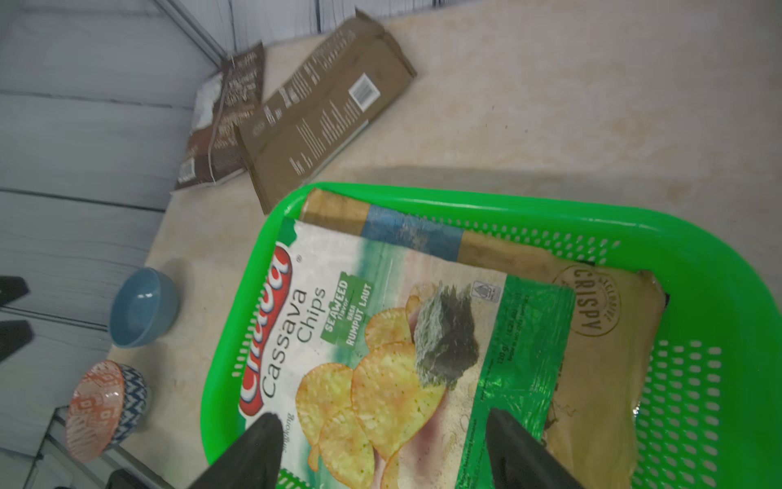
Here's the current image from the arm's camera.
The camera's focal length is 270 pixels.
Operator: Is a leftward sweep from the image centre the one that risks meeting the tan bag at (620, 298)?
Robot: No
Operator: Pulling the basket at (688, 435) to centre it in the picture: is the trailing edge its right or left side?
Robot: Right
